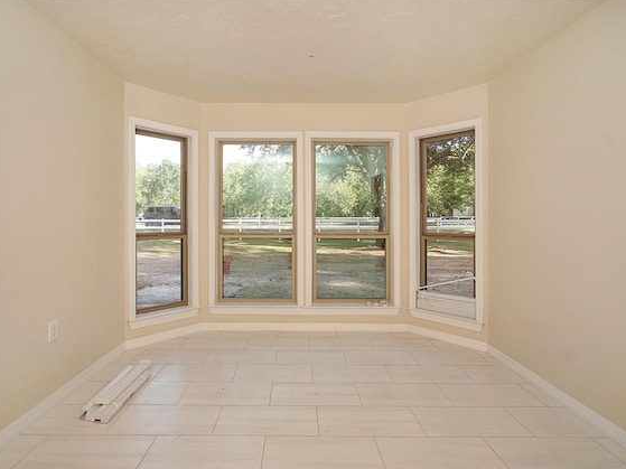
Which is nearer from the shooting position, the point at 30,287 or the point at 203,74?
the point at 30,287

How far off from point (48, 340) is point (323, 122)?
3.21 meters

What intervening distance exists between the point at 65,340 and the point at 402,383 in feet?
8.10

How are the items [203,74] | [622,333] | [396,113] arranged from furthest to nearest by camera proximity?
[396,113]
[203,74]
[622,333]

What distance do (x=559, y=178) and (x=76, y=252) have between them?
3.51m

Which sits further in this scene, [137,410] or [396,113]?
[396,113]

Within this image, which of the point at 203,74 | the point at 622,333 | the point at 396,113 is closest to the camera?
the point at 622,333

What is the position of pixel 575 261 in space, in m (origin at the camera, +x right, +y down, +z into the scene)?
(1.71, 0.18, 2.70)

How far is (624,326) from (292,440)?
6.44ft

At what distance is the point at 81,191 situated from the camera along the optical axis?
2.98 m

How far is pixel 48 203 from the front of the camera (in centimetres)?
258

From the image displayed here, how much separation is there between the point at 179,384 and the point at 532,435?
7.61ft

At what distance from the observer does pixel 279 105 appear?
14.2 ft

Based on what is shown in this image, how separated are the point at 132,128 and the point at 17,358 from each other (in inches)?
87.9

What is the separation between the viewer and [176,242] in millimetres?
4210

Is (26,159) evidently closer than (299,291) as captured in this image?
Yes

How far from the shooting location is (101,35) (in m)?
2.75

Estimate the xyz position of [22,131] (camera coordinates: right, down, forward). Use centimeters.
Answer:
(-173, -61, 232)

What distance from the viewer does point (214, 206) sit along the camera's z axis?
4.35 m

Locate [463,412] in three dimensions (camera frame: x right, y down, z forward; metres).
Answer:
(0.96, 1.14, 2.61)

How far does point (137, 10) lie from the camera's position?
7.99ft

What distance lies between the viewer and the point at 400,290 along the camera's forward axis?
4.47m

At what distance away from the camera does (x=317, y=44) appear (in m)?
2.92
